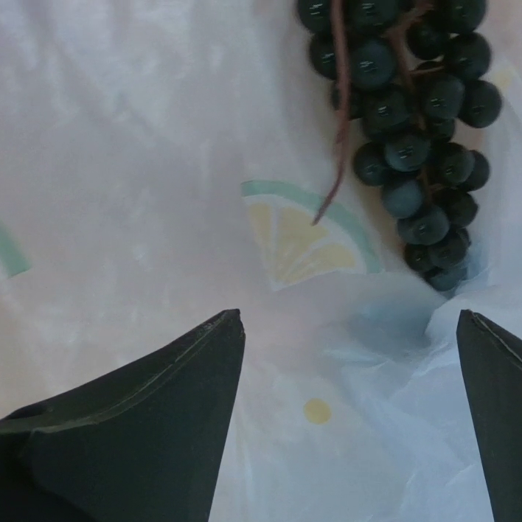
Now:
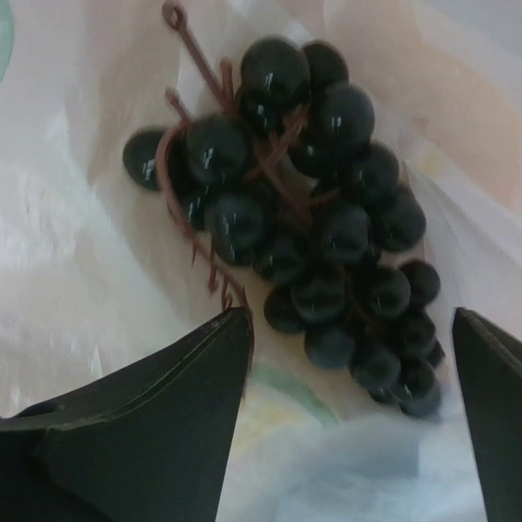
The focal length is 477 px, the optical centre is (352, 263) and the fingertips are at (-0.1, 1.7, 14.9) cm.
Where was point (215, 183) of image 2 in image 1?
[369, 26]
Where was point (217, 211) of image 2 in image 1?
[359, 53]
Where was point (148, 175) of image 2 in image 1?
[315, 10]
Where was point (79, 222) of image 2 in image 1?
[233, 45]
